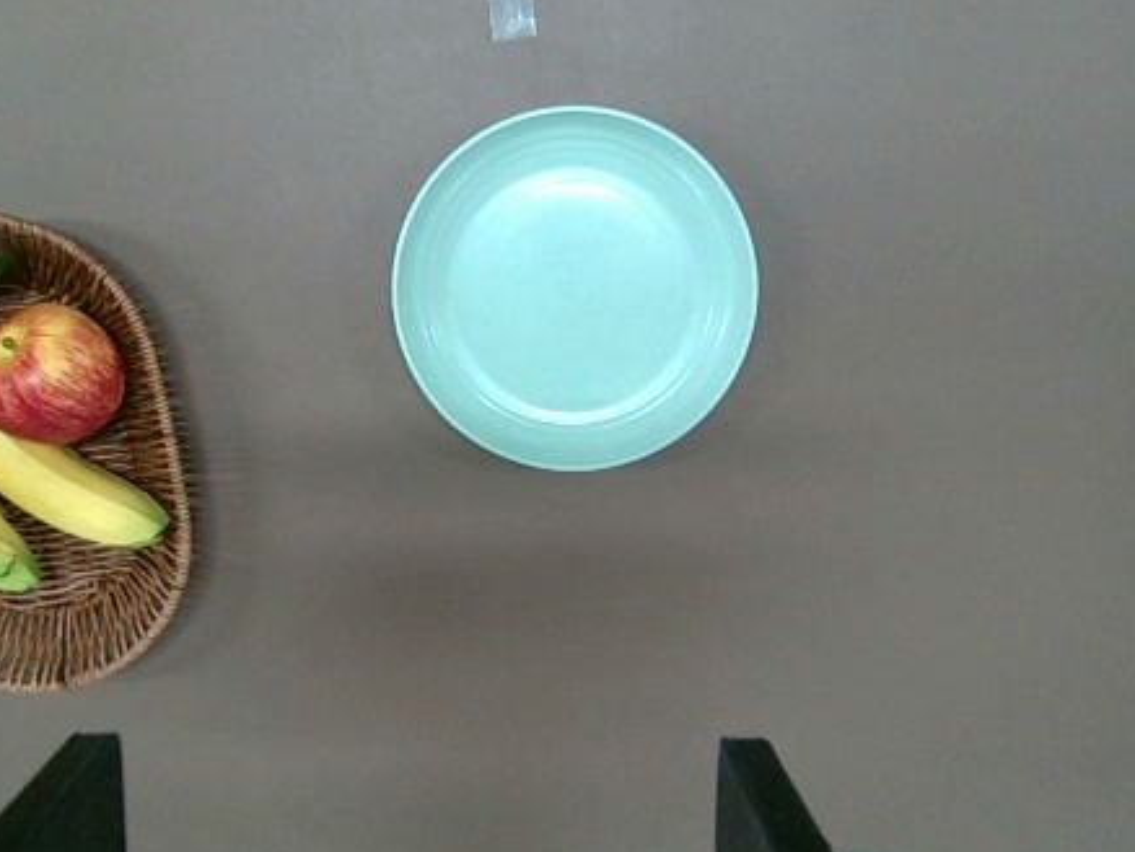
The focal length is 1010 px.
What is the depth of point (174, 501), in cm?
56.7
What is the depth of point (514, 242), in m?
0.56
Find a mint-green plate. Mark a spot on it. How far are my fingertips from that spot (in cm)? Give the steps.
Where the fingertips would meet: pixel (424, 758), depth ~ 16.4 cm
Mint-green plate: pixel (573, 262), depth ~ 55.9 cm
Forward = object depth - fingertip depth = 55.9 - 16.4 = 39.5 cm
Right of the fingertips ~ 5.8 cm
Down from the fingertips ~ -12.7 cm
Straight-line distance = sqrt(forward**2 + right**2 + down**2) = sqrt(39.5**2 + 5.8**2 + (-12.7)**2) = 41.9 cm
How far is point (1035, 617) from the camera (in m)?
0.59
